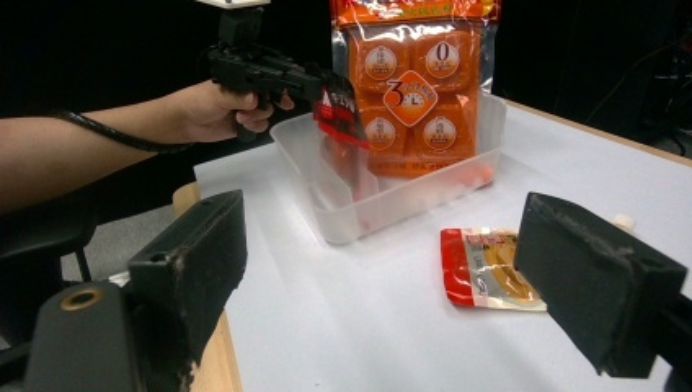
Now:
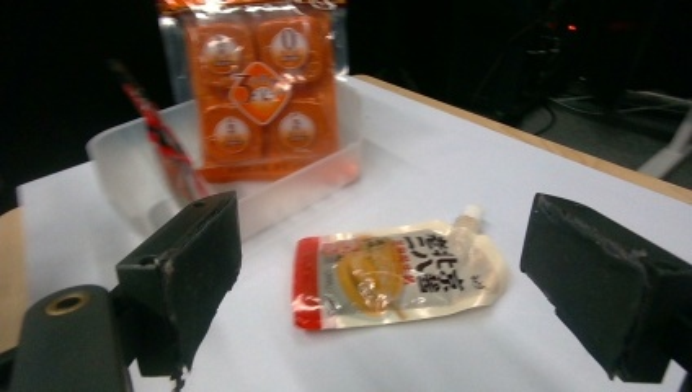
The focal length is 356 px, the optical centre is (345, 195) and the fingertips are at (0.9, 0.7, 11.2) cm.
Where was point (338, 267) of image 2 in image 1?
[486, 254]
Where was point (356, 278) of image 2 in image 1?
[505, 266]
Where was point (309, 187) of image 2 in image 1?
[445, 186]
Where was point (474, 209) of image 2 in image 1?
[625, 219]
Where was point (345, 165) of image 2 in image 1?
[481, 169]
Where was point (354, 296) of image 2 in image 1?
[504, 281]
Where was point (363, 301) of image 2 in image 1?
[512, 287]
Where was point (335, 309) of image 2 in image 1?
[485, 291]
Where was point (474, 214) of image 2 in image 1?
[625, 223]
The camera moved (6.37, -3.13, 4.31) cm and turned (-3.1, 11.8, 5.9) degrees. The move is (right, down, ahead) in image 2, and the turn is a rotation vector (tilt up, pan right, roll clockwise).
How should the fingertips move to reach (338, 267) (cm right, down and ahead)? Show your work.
Match in image 1: (486, 254)
Lens distortion: small
With the camera's turn undone = (486, 254) rotated by (3.1, -11.8, -5.9) degrees = (410, 221)
Parallax in x = 410 − 338 = 72 px
Pixels from centre = 410 − 345 = 65 px
Depth = (focal length × move right − pixels from centre × move ahead) / parallax = (356 × 6.37 − 65 × 4.31) / 72 = (2267.72 − 280.15) / 72 = 1987.57 / 72 = 27.6 cm
Right of the camera = (x − centre x) × depth / focal length = (338 − 345) × 27.6 / 356 = -0.5 cm
Down from the camera = (y − centre y) × depth / focal length = (267 − 195) × 27.6 / 356 = 5.6 cm
From the fingertips = (right, down, depth) − fingertips = (-0.5, 5.6, 27.6) − (0.9, 0.7, 11.2) = (-1.4, 4.9, 16.4) cm
Is that point where the fingertips would close? no
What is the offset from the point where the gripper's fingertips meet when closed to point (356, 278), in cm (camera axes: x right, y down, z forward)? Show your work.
Match in image 1: (505, 266)
Lens distortion: small
With the camera's turn undone = (505, 266) rotated by (3.1, -11.8, -5.9) degrees = (427, 230)
Parallax in x = 427 − 356 = 71 px
Pixels from centre = 427 − 345 = 82 px
Depth = (focal length × move right − pixels from centre × move ahead) / parallax = (356 × 6.37 − 82 × 4.31) / 71 = (2267.72 − 353.42) / 71 = 1914.3 / 71 = 27.0 cm
Right of the camera = (x − centre x) × depth / focal length = (356 − 345) × 27.0 / 356 = 0.8 cm
Down from the camera = (y − centre y) × depth / focal length = (278 − 195) × 27.0 / 356 = 6.3 cm
From the fingertips = (right, down, depth) − fingertips = (0.8, 6.3, 27.0) − (0.9, 0.7, 11.2) = (-0.1, 5.6, 15.8) cm
Is that point where the fingertips would close? no
